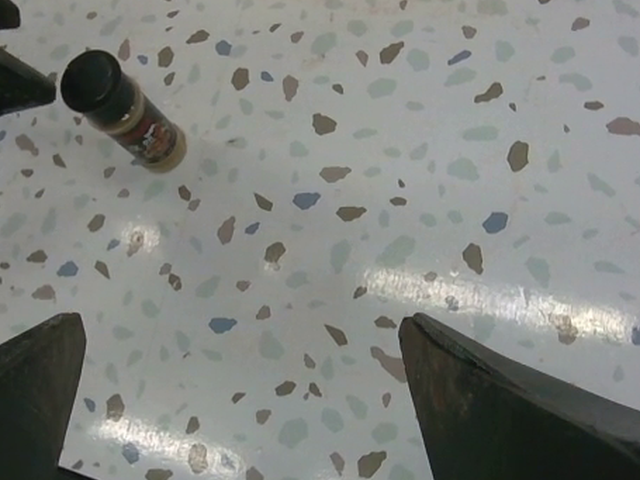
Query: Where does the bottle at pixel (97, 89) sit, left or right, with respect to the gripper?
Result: Left
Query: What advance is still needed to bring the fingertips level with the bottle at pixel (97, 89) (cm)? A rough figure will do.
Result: ~20 centimetres
